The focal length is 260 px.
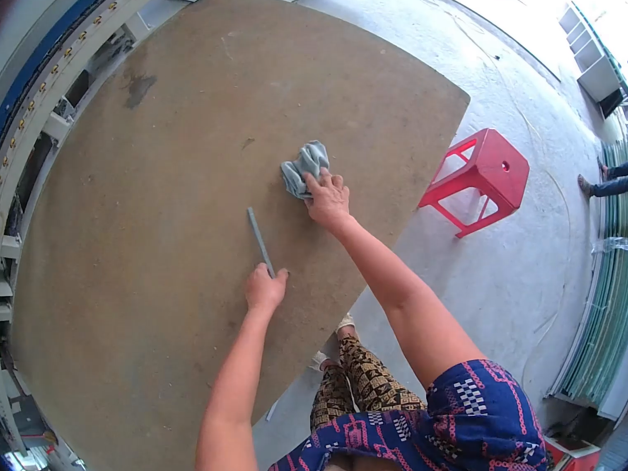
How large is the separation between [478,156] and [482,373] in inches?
32.73

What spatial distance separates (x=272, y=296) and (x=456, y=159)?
1256mm

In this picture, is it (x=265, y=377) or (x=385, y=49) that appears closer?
(x=265, y=377)

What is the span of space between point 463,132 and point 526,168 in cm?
63.8

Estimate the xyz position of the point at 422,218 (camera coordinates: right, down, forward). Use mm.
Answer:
(538, -80, 1178)

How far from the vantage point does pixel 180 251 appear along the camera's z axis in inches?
21.95

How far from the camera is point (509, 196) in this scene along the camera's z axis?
73.7 centimetres

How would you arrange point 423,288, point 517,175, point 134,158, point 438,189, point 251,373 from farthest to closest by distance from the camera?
point 438,189 > point 517,175 > point 134,158 > point 251,373 > point 423,288

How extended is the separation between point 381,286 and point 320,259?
226mm

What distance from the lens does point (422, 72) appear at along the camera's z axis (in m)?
0.631

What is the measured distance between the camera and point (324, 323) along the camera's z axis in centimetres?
54.7

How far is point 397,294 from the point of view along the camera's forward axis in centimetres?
33.1

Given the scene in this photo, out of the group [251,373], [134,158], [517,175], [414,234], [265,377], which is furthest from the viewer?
[414,234]

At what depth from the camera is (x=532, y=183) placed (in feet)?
4.221

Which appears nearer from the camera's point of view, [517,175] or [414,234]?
[517,175]

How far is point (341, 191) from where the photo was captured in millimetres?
521

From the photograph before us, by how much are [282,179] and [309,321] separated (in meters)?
0.332

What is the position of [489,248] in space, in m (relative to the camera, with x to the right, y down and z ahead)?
(0.996, 0.085, 1.196)

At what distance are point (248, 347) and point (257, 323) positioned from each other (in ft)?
0.148

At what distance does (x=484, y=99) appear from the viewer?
1303 millimetres

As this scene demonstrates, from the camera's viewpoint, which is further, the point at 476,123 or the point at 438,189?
the point at 476,123

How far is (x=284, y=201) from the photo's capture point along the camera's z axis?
580 mm

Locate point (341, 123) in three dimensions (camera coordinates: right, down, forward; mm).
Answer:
(69, -282, 595)
